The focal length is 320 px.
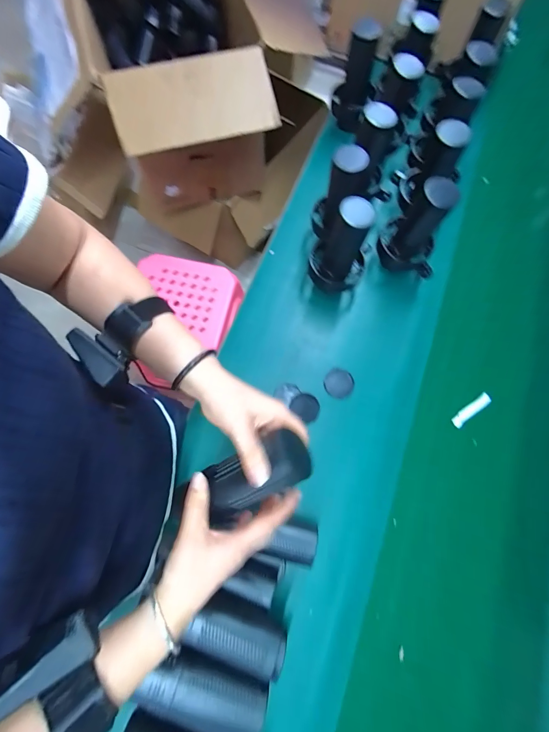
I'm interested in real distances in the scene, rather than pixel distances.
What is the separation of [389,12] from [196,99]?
1.967 feet

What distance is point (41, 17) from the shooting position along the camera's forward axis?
848 mm

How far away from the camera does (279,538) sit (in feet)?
1.397

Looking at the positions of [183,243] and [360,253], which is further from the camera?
[183,243]

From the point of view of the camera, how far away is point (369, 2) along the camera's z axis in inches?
32.22

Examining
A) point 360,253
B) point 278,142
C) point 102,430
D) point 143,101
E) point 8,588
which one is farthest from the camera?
point 278,142

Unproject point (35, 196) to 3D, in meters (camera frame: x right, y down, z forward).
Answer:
(-0.169, -0.120, 0.223)

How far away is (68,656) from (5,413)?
20.3 cm

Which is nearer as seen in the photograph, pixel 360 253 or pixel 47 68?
pixel 360 253

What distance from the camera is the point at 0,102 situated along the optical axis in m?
0.221

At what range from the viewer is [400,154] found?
2.134 ft

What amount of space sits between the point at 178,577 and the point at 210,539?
0.128 ft

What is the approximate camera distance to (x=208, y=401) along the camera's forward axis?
312mm

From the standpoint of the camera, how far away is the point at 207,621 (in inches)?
13.62

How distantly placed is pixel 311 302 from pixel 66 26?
0.934 m

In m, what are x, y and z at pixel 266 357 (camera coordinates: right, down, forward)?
(-0.014, -0.016, 0.575)

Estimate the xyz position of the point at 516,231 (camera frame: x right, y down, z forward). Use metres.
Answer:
(1.289, -0.713, 1.677)

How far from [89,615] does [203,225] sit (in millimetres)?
1165

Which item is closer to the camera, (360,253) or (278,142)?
(360,253)

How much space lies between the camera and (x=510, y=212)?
168.6 cm

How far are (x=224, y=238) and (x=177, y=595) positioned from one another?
114.3 cm

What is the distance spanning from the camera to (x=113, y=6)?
38.26 inches

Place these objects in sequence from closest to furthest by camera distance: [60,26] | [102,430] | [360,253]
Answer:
[102,430]
[360,253]
[60,26]
